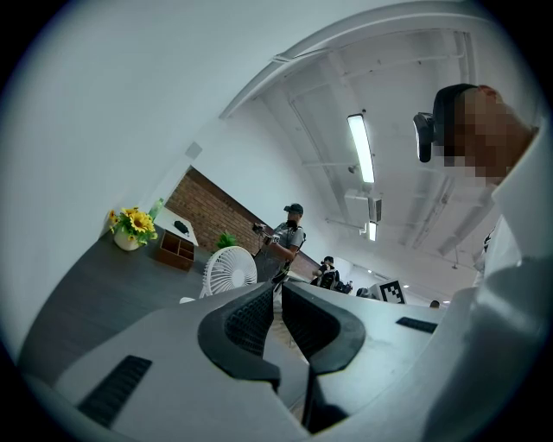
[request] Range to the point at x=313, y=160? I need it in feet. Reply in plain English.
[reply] From the lens, the point at x=313, y=160 is about 9.7 ft away.
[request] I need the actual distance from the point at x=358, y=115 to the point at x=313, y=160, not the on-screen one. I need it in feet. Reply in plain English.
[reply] The distance from the point at x=358, y=115 to the point at x=313, y=160 is 5.4 ft.
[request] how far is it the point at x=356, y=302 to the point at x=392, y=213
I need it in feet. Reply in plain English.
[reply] The distance of the point at x=356, y=302 from the point at x=392, y=213 is about 14.8 ft.
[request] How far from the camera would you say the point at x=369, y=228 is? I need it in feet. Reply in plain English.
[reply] The point at x=369, y=228 is at a depth of 11.3 ft.
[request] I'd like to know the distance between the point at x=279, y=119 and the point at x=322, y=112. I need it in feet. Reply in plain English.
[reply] In the real scene, the point at x=279, y=119 and the point at x=322, y=112 are separated by 3.0 ft, point to point.
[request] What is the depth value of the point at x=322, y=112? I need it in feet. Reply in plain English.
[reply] From the lens, the point at x=322, y=112 is about 6.5 ft away.
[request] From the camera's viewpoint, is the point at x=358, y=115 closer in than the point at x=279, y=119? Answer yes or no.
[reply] Yes.
